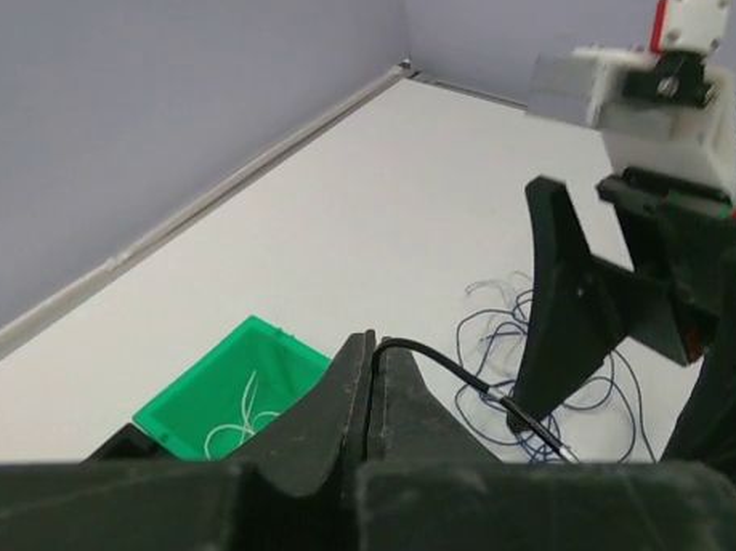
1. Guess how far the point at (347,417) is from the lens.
9.3 centimeters.
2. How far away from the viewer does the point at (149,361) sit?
59.4 centimeters.
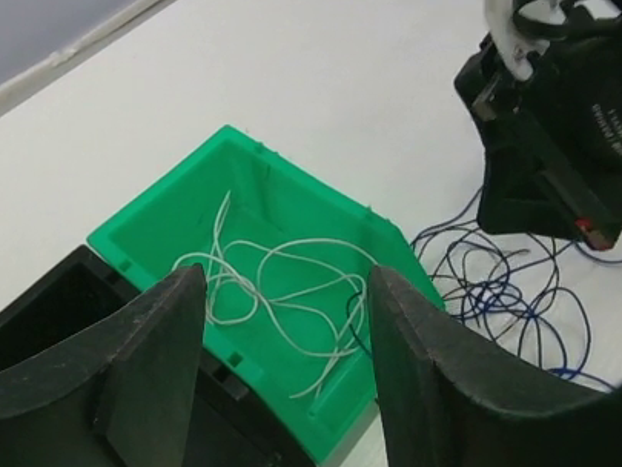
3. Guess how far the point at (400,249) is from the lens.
34.4 centimeters.
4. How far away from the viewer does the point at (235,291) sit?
40.3 centimeters.
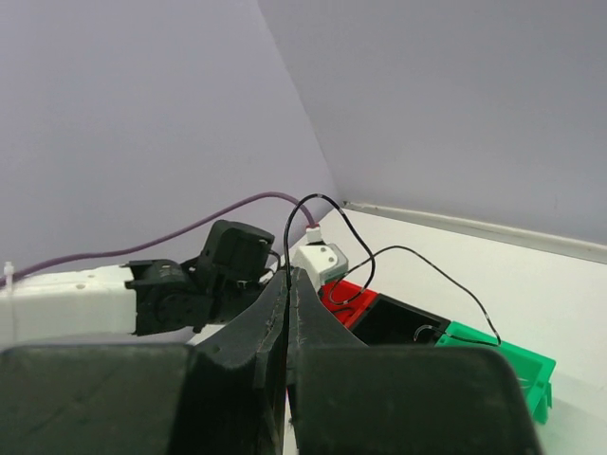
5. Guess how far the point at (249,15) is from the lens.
71.5 centimeters.
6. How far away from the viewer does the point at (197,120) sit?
70.3 centimeters.
